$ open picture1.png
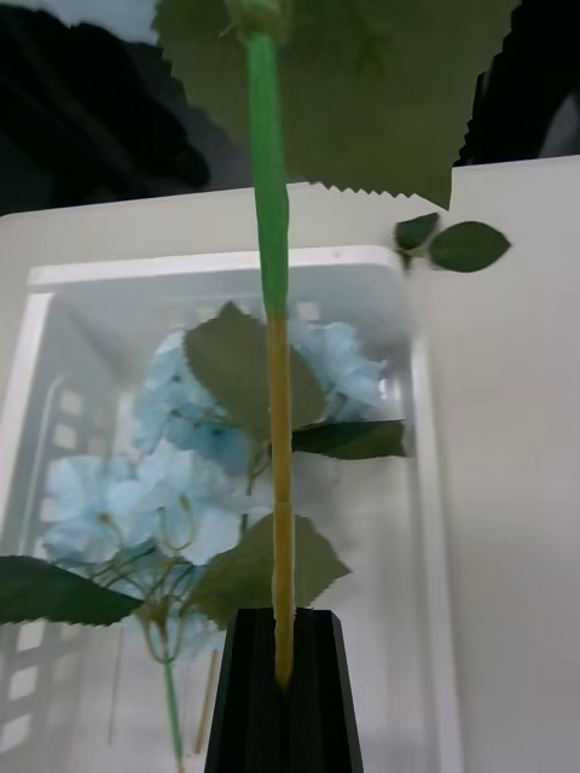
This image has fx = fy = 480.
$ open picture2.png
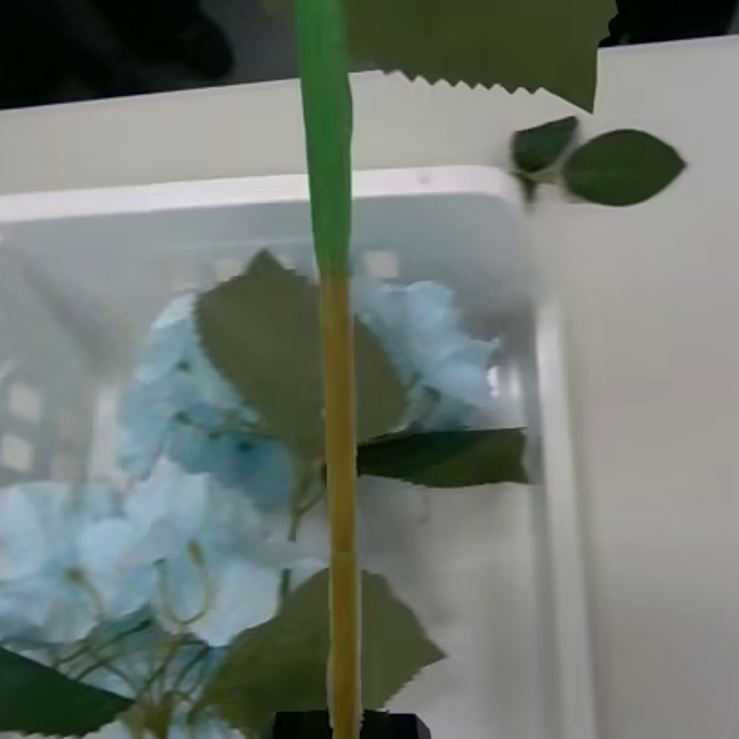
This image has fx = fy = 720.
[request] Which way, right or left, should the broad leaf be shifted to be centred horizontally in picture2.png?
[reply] left
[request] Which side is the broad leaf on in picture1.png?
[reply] right
